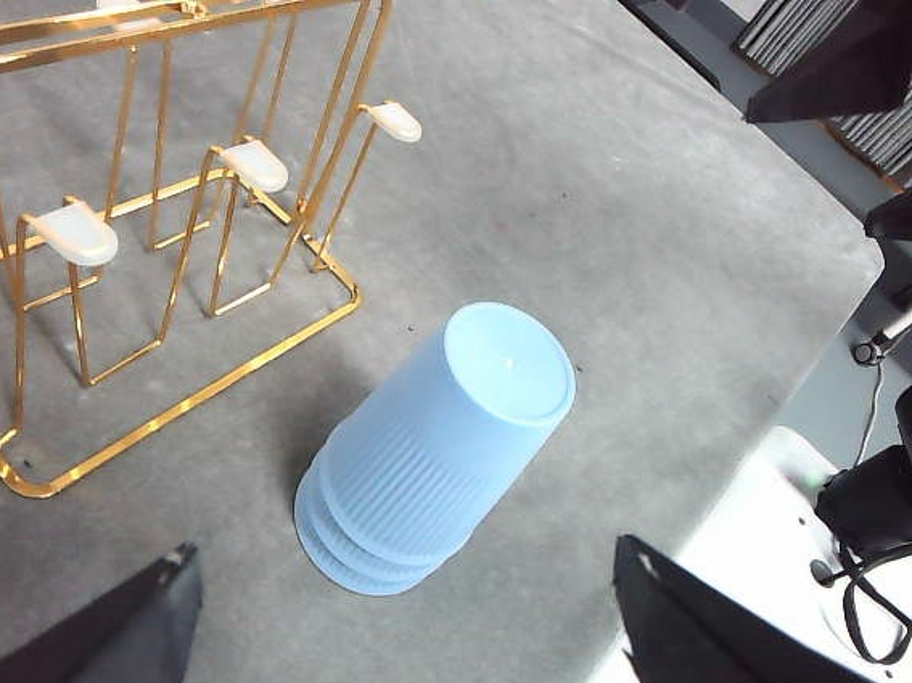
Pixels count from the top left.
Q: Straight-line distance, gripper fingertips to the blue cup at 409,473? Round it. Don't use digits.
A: Seventeen centimetres.
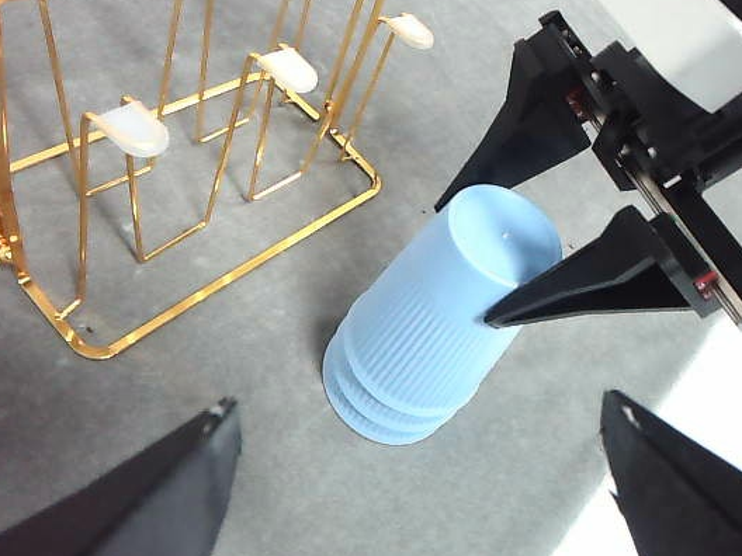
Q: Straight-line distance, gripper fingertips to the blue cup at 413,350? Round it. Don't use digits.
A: Eighteen centimetres.
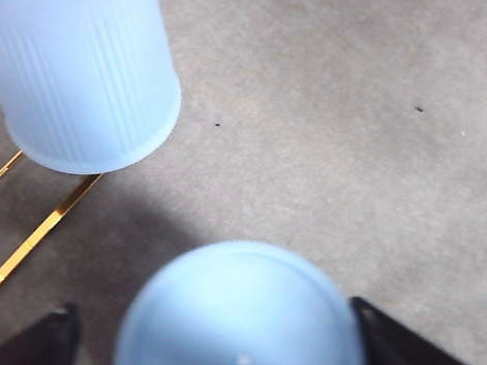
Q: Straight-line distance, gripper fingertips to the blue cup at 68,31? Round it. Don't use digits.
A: Ten centimetres.
